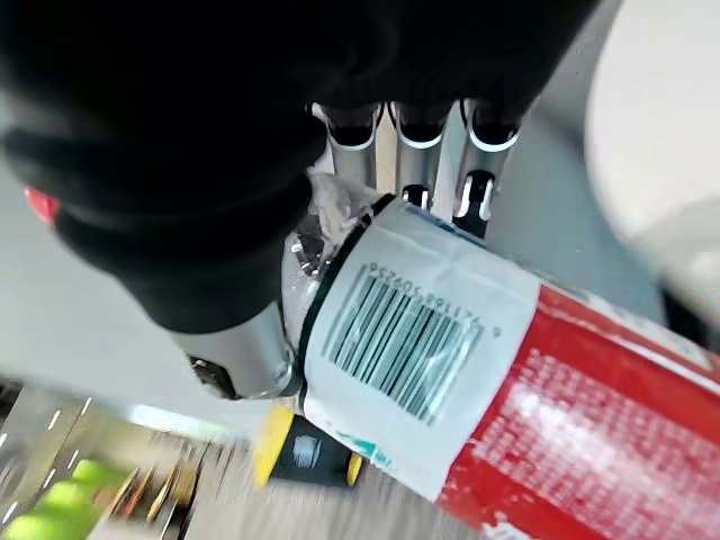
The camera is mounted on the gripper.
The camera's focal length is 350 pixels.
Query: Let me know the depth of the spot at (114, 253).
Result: 5.2 centimeters.
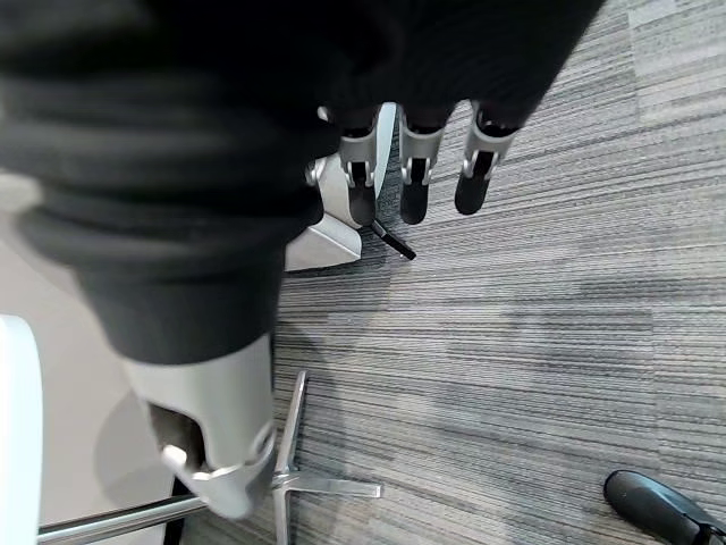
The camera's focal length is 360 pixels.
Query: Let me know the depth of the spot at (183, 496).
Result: 62.6 centimeters.
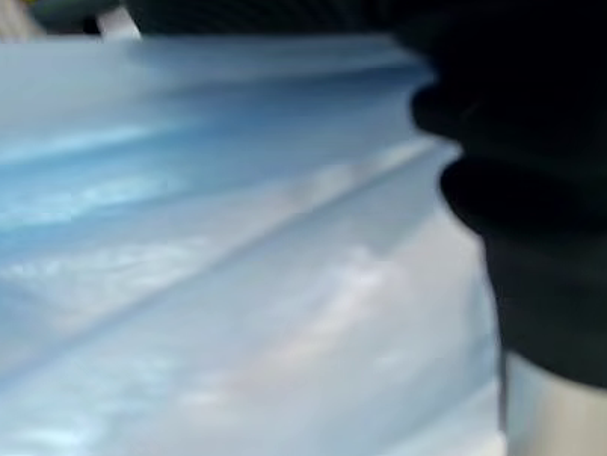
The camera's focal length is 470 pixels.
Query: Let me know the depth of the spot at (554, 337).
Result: 6.9 centimeters.
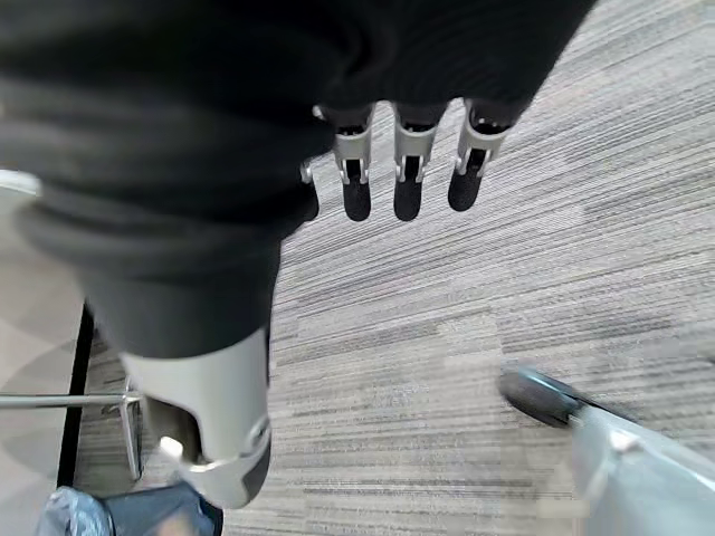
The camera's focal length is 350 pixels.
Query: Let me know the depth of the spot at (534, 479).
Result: 53.2 centimeters.
